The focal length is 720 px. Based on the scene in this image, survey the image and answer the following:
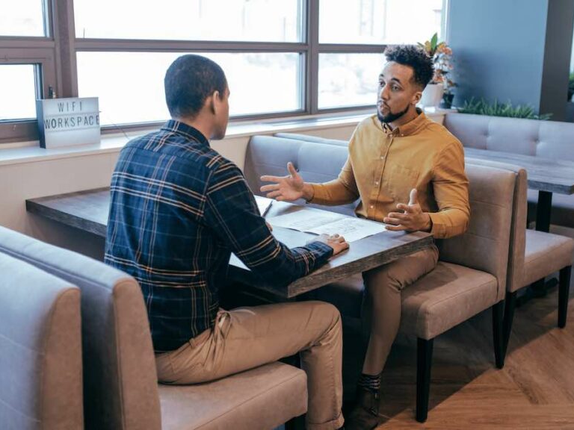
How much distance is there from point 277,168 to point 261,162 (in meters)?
0.11

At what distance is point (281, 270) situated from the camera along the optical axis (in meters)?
1.73

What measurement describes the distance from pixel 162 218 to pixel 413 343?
172cm

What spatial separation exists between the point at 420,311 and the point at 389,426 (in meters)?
0.40

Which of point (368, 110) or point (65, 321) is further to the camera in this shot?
point (368, 110)

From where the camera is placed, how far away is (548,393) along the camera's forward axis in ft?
8.55

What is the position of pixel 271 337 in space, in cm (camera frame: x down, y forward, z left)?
(31, 183, 4)

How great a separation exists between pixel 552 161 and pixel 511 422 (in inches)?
64.1

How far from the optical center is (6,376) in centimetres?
136

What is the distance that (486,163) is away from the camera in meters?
2.67

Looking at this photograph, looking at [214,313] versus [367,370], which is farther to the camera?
[367,370]

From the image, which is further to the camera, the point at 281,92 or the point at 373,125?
the point at 281,92

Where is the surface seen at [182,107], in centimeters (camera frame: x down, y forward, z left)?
(-26, 172, 25)

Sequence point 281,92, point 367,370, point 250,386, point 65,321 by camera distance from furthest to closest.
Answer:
point 281,92 > point 367,370 > point 250,386 > point 65,321

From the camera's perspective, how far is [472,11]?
16.2 feet

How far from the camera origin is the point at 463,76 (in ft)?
16.6

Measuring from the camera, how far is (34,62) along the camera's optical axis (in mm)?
2858

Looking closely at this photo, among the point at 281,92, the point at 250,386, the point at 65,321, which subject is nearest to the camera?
the point at 65,321

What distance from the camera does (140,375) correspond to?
1419 millimetres

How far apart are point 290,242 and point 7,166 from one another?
115cm

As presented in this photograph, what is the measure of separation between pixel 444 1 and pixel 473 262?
3.14 m

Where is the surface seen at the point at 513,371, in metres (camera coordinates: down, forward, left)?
(0.61, 2.78, -0.89)

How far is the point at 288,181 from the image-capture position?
8.05 ft
